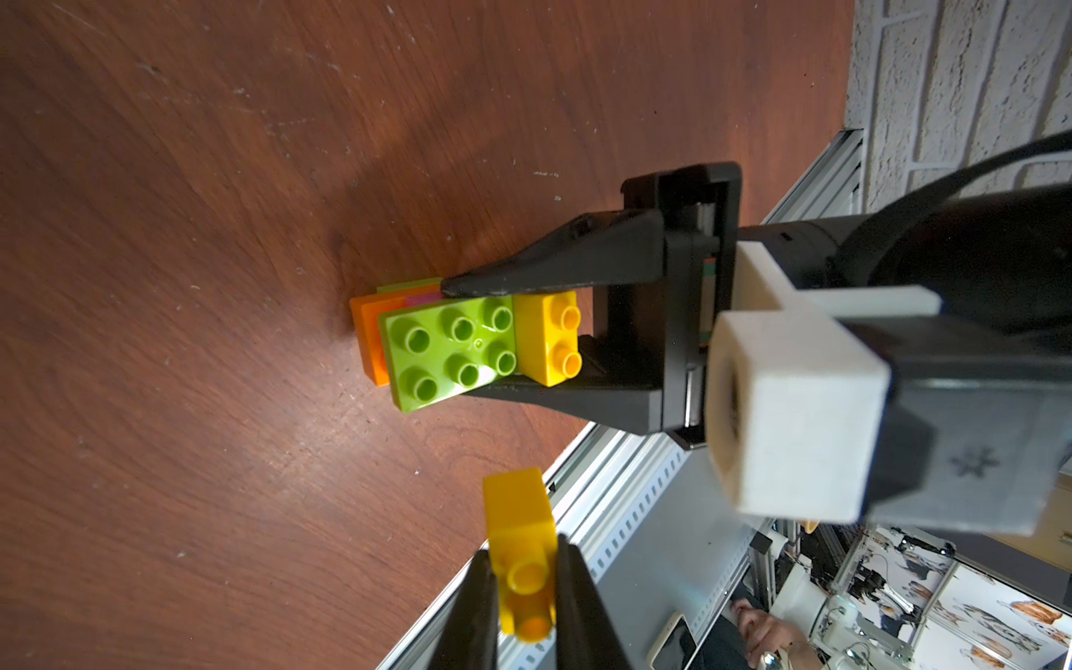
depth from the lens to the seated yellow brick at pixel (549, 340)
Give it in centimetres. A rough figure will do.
14 cm.

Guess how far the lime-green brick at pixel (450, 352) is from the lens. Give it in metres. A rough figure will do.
0.14 m.

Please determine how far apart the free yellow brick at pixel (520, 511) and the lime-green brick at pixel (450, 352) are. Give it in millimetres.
69 mm.

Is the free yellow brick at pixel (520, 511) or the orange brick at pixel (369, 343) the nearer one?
The free yellow brick.

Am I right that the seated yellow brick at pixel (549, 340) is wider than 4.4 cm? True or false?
False.

